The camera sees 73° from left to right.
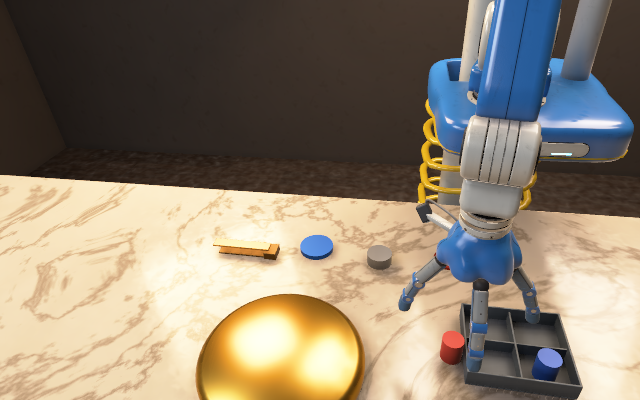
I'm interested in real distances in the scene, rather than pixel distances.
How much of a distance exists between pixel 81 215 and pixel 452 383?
0.90 m

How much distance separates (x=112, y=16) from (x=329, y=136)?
1402 mm

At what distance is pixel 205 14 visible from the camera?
2344 millimetres

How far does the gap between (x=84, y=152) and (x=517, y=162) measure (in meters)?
3.15

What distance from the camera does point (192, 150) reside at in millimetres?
2871

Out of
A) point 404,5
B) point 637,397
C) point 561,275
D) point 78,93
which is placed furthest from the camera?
point 78,93

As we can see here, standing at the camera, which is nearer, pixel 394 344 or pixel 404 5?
pixel 394 344

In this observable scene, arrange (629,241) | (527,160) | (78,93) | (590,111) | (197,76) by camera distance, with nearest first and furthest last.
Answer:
(527,160)
(590,111)
(629,241)
(197,76)
(78,93)

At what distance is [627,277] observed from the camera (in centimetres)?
78.7

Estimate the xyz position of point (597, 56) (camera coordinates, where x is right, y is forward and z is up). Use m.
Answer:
(1.332, 2.084, 0.689)

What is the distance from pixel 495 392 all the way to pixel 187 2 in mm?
2369

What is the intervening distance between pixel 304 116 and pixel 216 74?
56.5 centimetres

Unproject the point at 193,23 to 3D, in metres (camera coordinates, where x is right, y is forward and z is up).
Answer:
(-0.695, 2.385, 0.969)

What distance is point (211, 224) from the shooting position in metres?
0.99

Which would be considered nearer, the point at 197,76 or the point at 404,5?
the point at 404,5

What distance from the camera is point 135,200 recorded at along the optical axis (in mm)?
1088

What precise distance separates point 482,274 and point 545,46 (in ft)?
0.84

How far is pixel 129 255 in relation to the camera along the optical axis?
91.4cm

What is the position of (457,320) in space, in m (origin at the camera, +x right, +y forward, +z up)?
(0.231, 0.728, -0.202)

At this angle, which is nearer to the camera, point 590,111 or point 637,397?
point 637,397

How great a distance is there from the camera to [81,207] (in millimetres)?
1075

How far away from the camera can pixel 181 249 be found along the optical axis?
0.92 m

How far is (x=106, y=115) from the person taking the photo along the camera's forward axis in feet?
9.35
